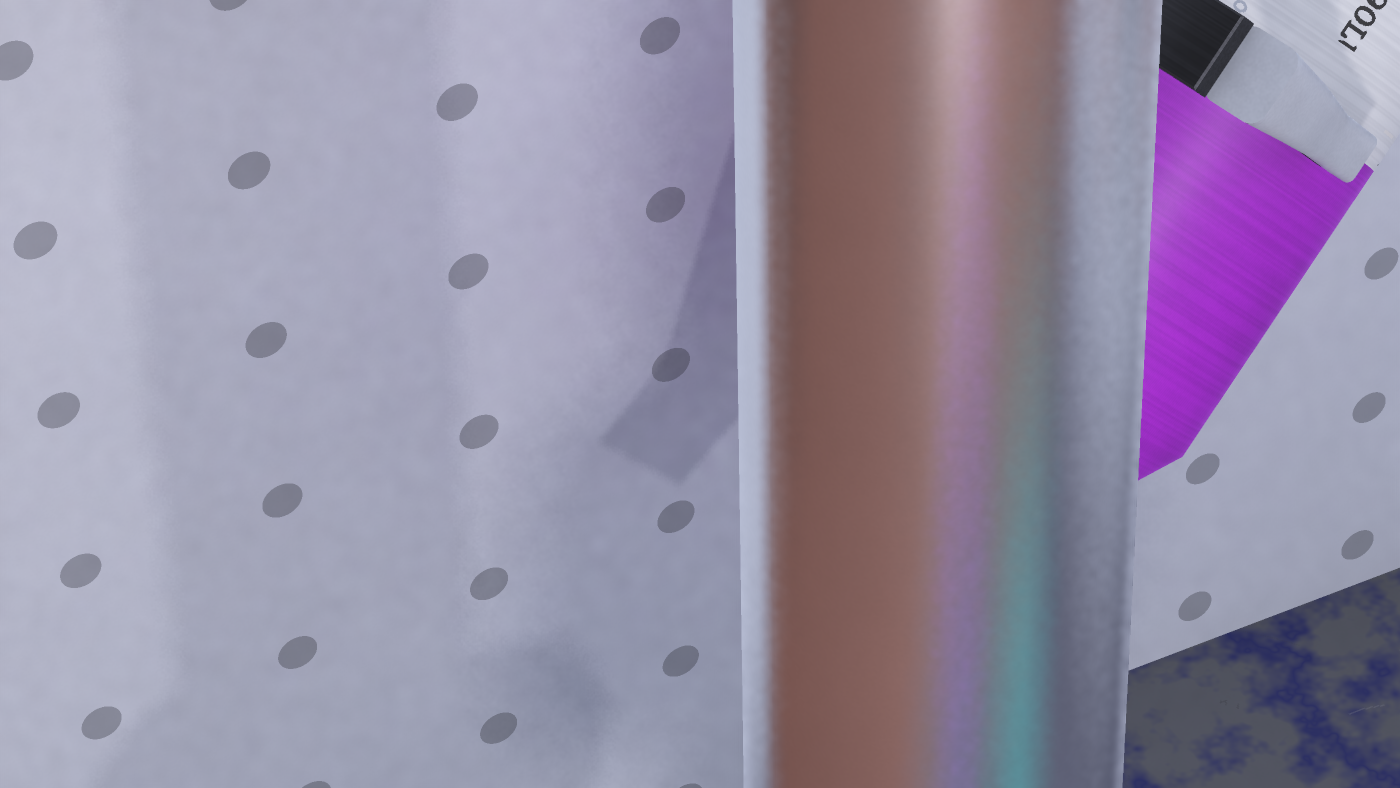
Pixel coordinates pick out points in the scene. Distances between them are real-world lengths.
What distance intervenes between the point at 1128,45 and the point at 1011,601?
0.108 metres

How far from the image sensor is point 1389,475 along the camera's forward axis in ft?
4.904

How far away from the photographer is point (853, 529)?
891 mm

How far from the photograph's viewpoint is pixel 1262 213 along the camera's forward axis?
3.953ft

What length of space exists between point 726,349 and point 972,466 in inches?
18.40

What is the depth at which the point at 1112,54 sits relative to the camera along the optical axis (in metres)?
0.834

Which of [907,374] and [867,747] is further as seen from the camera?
[867,747]

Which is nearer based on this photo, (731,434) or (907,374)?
(907,374)

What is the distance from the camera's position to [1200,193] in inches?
47.17

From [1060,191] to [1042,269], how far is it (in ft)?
0.048

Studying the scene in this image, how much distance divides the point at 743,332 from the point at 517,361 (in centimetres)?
42.3

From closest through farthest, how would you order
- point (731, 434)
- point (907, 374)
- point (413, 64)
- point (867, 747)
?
point (907, 374) → point (867, 747) → point (413, 64) → point (731, 434)

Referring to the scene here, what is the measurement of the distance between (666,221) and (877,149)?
0.470 metres

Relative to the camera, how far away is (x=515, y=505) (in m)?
1.343

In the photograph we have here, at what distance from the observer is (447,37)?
4.060 feet

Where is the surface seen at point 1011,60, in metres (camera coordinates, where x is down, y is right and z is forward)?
(-0.050, 0.047, 0.824)

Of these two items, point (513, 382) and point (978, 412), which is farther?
point (513, 382)

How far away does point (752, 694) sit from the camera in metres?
0.944

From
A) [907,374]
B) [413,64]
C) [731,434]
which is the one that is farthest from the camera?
[731,434]

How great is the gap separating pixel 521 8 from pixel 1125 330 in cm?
38.6

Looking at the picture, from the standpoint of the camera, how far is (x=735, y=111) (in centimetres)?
86.5

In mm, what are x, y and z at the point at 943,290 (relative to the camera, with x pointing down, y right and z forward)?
(-16, 38, 852)

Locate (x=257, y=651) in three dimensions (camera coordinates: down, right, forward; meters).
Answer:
(0.063, -0.108, 1.333)
